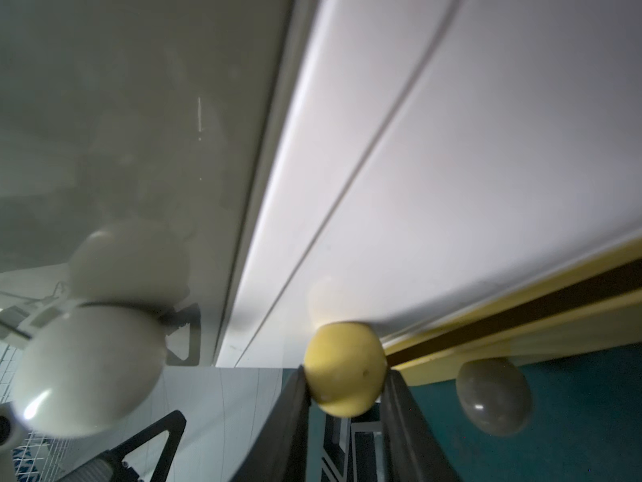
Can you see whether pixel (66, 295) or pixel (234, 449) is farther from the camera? pixel (234, 449)
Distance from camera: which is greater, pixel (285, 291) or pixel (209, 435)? pixel (209, 435)
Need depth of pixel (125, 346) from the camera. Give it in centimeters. 6.5
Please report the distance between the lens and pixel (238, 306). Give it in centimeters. 7.9
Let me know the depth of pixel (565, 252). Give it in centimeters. 5.4
